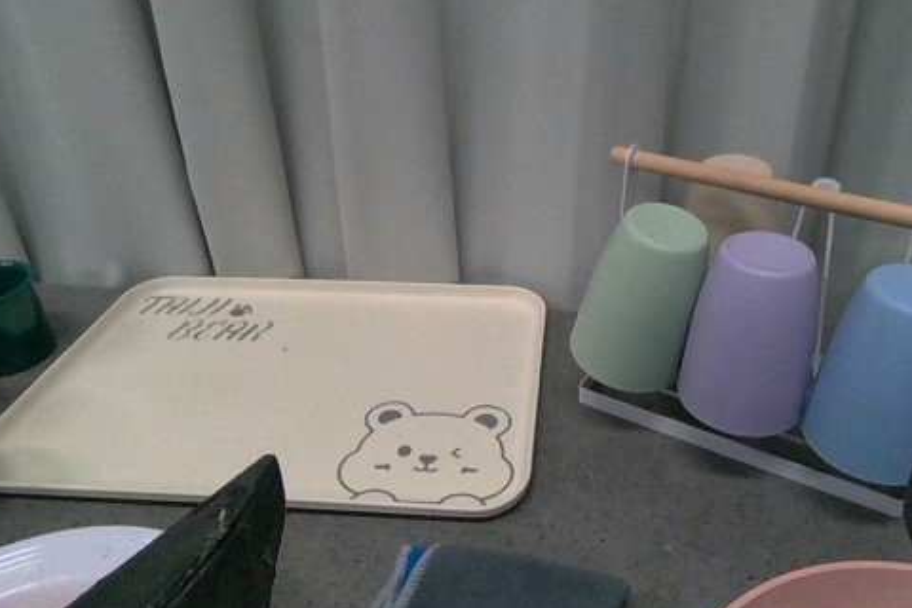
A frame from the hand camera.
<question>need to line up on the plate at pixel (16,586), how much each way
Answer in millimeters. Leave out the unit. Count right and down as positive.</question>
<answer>[-285, +270]</answer>
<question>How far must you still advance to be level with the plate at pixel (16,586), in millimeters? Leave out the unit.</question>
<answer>203</answer>
